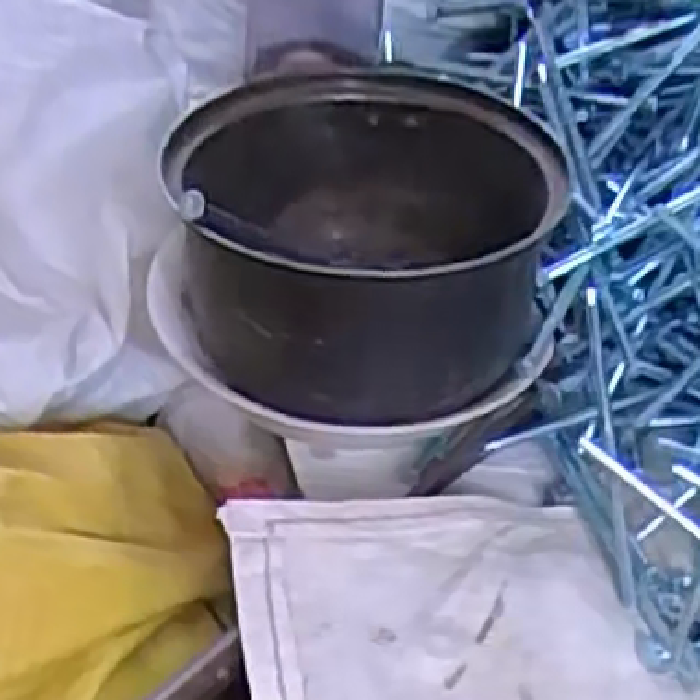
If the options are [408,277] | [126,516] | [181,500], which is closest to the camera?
[408,277]

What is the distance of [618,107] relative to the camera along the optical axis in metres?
0.585

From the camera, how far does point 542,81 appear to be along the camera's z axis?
0.559 meters

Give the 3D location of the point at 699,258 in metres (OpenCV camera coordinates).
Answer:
(0.155, -0.040, 0.526)

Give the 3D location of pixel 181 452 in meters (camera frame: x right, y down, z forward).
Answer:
(-0.090, 0.055, 0.628)

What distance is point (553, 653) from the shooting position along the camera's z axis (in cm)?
45.5

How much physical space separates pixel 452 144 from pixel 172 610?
243 millimetres

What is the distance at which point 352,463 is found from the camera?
544 mm

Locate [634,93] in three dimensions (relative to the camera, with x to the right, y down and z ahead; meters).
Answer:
(0.138, -0.124, 0.578)

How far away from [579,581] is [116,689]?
211 millimetres

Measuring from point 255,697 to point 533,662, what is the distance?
0.108 meters

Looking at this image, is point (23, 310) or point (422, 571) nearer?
point (422, 571)

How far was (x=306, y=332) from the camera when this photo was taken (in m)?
0.449

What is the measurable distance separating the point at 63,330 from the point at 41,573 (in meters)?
0.139

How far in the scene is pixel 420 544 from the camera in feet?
1.599

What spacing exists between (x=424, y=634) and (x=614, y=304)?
0.185 meters

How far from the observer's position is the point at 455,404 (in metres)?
0.484

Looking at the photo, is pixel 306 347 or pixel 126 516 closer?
pixel 306 347

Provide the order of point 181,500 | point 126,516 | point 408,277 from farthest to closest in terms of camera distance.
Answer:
point 181,500, point 126,516, point 408,277

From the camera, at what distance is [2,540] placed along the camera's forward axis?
1.550ft

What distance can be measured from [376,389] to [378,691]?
0.382 ft

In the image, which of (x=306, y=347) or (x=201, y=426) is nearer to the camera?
(x=306, y=347)

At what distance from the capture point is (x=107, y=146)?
57.5 centimetres
